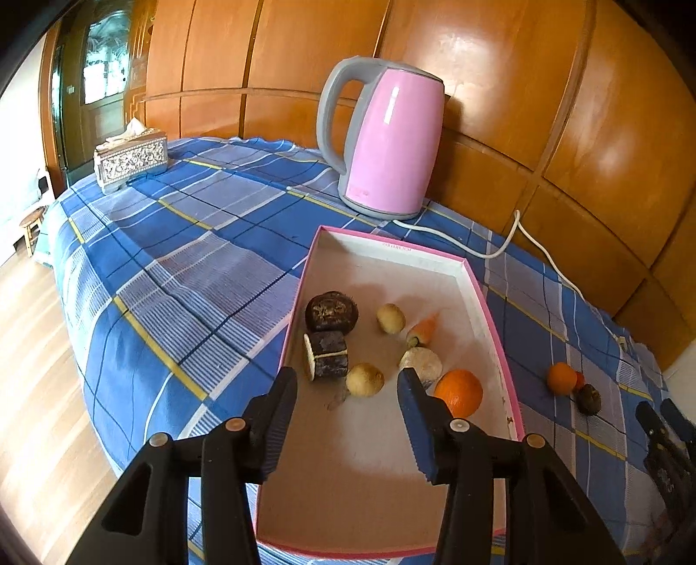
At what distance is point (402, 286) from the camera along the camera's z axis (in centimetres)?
28.5

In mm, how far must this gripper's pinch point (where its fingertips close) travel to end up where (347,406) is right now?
66

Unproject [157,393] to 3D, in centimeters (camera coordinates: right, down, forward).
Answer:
(-14.5, 7.0, 16.0)

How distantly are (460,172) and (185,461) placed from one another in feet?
1.871

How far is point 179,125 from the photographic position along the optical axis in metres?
0.697

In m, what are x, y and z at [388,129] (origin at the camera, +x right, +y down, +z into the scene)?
(0.057, -0.231, 0.300)

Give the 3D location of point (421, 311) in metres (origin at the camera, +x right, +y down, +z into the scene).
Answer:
(0.077, 0.009, 0.264)

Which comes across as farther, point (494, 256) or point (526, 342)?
point (494, 256)

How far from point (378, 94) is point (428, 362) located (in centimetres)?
33.0

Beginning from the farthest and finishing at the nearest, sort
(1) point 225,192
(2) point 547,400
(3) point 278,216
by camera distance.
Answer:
(1) point 225,192
(3) point 278,216
(2) point 547,400

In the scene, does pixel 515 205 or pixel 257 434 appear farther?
pixel 515 205

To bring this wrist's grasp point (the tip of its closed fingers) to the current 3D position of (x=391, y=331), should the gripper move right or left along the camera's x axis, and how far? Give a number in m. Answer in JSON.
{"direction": "right", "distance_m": 0.040}

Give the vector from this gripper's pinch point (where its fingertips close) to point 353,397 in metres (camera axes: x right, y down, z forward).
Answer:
(0.006, 0.035, 0.058)

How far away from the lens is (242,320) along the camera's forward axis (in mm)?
217

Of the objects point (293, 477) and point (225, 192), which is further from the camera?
point (225, 192)

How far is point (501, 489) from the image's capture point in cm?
14.5

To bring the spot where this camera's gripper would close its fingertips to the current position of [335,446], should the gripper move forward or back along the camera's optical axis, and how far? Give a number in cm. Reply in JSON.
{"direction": "forward", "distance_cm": 3.0}

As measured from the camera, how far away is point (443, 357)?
0.229 metres

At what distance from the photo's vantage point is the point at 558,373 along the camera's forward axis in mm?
221

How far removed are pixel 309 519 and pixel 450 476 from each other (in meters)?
0.113

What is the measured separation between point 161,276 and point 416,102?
1.224ft

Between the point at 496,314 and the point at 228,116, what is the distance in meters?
0.847

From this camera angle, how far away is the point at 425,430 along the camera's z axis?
7.7 centimetres

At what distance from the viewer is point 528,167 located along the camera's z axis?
0.373 m

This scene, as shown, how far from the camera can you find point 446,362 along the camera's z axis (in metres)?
0.225

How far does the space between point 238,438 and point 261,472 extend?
0.013 metres

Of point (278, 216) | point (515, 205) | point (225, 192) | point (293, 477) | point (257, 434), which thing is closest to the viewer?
point (257, 434)
